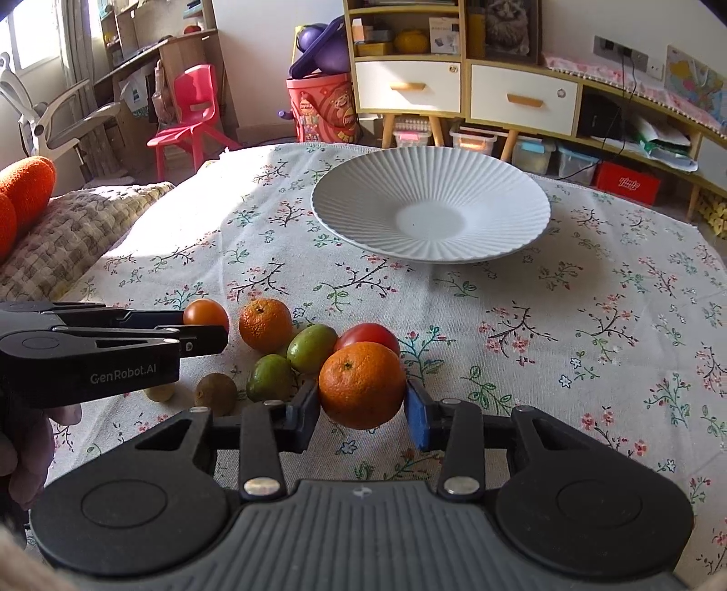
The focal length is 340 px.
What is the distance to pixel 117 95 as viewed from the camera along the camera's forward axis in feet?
4.217

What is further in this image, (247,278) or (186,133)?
(186,133)

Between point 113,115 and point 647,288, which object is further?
point 113,115

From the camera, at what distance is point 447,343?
0.206m

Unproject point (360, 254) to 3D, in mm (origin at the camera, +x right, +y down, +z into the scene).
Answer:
(-3, -33, 275)

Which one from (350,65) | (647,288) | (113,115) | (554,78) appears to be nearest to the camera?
(647,288)

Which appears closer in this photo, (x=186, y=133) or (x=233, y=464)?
(x=233, y=464)

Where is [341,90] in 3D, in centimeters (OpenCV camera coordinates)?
(-7.9, -75.8, 108.4)

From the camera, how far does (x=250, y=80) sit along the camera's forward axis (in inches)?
52.90

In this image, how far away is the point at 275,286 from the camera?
0.259m

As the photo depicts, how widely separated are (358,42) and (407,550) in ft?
4.060

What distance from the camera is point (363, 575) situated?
0.035 meters

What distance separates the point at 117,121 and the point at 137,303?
190.5 centimetres

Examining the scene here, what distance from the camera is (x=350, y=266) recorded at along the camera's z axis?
268 millimetres

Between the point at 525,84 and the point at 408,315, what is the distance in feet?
3.342

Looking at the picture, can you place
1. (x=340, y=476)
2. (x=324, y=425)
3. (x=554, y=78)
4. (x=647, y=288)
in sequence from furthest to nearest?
(x=554, y=78), (x=647, y=288), (x=324, y=425), (x=340, y=476)

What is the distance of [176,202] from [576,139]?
45.03 inches

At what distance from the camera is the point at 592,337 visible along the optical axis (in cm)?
20.0

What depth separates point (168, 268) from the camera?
29.5cm

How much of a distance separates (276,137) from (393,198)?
1446 mm

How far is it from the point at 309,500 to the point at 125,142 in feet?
7.121

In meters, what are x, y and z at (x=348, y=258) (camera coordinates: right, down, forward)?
(-0.012, -0.030, 0.273)

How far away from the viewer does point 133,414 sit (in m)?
0.182
